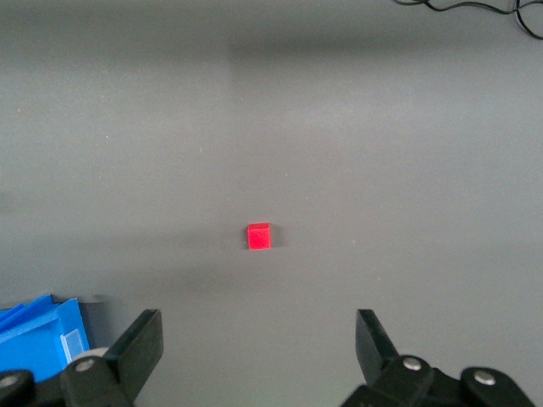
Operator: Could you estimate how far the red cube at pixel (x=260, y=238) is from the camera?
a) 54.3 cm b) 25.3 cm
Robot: a
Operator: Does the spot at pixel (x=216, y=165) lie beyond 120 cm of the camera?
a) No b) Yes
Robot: a
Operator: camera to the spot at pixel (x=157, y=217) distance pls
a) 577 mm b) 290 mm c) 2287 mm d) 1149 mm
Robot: a
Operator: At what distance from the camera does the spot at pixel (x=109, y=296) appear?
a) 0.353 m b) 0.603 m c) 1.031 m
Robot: b
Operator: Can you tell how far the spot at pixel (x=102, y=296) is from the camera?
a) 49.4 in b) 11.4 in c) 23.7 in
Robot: c
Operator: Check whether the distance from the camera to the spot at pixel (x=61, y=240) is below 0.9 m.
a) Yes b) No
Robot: a
